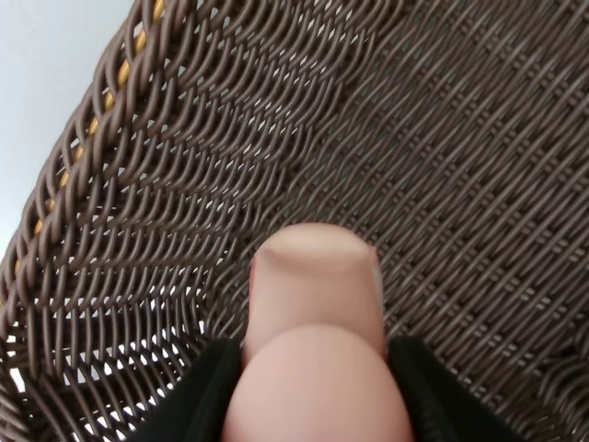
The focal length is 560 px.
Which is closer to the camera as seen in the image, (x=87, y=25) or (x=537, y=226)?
(x=537, y=226)

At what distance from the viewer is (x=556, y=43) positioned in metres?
0.189

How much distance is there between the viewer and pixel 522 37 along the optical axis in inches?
7.65

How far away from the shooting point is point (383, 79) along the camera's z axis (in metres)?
0.218

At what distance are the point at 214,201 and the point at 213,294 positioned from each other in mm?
53

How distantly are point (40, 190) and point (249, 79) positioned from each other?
0.075m

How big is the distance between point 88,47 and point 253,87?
13.8 cm

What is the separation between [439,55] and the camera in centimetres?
20.8

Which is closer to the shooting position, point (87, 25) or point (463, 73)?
point (463, 73)

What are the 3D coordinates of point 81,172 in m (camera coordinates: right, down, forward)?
(-0.063, -0.013, 0.167)

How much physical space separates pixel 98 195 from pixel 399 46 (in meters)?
0.124

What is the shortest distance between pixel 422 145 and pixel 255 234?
3.16 inches

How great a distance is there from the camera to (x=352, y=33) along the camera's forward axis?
8.26 inches

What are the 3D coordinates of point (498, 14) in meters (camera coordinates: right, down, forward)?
(0.072, -0.071, 0.199)

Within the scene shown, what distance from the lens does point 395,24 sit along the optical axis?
21.7 cm

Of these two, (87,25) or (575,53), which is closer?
(575,53)

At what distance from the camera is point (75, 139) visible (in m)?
0.172

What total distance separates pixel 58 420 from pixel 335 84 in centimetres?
15.9

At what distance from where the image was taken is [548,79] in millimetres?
191

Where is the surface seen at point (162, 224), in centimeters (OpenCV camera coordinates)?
(-4.8, 0.2, 20.7)

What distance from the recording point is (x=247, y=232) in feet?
0.790
